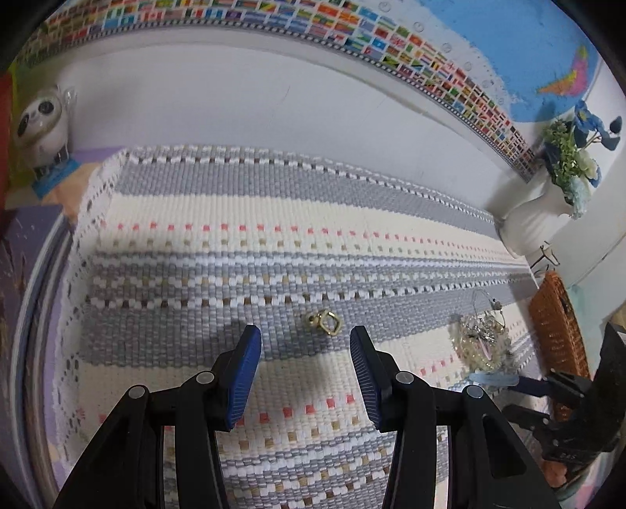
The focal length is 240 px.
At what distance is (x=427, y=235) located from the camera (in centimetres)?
24.5

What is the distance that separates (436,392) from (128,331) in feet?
0.490

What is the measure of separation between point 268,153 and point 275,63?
0.091 metres

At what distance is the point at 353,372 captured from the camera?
5.42 inches

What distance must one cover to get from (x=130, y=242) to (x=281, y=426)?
145 millimetres

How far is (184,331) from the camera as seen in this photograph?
117 mm

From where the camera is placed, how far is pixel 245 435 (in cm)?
9.8

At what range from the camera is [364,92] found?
195mm

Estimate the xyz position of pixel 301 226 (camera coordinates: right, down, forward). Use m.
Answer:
(-0.005, -0.032, 0.185)

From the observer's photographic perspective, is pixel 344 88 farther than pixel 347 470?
Yes

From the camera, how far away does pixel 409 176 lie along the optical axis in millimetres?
297

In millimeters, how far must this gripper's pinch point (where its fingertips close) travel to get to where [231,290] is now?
52

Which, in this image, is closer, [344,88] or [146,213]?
[146,213]

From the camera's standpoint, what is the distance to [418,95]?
197mm

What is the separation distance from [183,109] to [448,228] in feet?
1.108

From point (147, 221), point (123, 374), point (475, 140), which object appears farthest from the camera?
point (475, 140)

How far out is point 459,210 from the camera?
31.3cm

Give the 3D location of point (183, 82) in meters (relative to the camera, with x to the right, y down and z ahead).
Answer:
(-0.115, -0.171, 0.152)

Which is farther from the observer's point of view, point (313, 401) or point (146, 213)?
point (146, 213)

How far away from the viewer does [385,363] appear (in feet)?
0.281

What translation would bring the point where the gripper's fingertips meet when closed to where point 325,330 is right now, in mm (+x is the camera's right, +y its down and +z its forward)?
(11, 4, 16)

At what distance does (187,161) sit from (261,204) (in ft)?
0.252

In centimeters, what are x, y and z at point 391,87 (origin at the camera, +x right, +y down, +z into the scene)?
(8.7, -18.8, 18.9)

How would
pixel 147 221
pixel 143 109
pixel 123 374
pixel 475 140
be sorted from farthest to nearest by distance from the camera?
pixel 475 140, pixel 143 109, pixel 147 221, pixel 123 374

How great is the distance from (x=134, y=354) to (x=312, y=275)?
125 millimetres

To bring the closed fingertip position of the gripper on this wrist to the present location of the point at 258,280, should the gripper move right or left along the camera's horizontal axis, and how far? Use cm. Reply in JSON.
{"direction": "left", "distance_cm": 3.1}

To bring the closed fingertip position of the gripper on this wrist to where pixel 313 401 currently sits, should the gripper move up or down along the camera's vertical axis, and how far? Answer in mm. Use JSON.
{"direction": "down", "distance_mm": 40}
